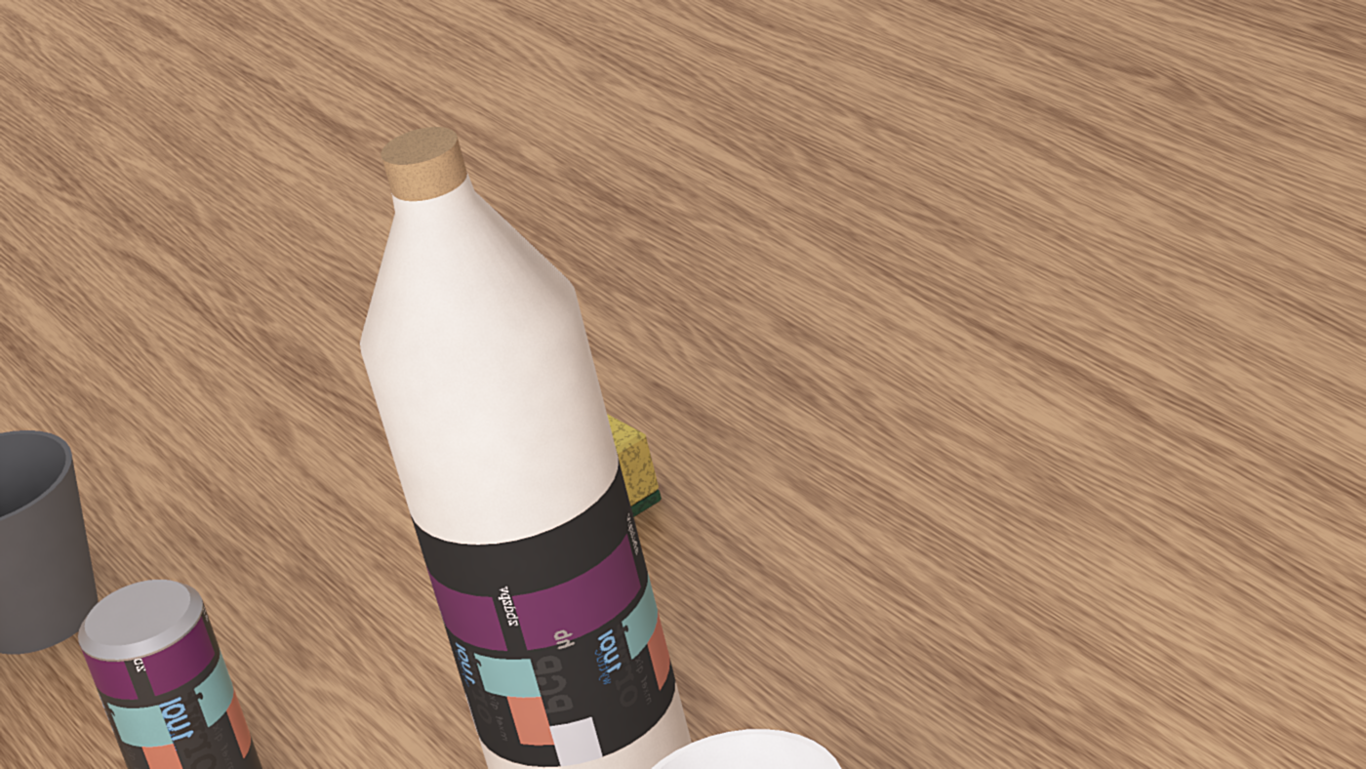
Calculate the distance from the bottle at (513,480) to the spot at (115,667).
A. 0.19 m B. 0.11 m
A

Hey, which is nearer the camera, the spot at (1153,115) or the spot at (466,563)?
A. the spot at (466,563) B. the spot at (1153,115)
A

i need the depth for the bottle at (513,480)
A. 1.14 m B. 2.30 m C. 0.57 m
A

